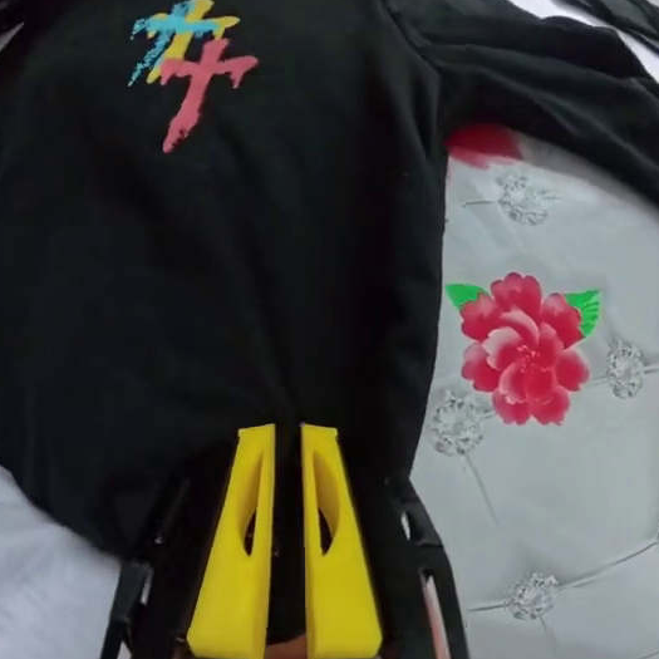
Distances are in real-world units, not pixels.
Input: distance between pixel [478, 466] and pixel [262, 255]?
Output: 15.5 cm
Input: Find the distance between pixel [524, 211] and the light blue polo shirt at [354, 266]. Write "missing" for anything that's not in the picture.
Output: missing
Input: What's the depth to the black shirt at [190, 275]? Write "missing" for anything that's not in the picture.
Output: 18.6 cm
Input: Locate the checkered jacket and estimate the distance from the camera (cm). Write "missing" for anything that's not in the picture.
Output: missing
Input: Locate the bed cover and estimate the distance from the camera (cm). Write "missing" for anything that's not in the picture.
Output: [580, 478], 16.0 cm
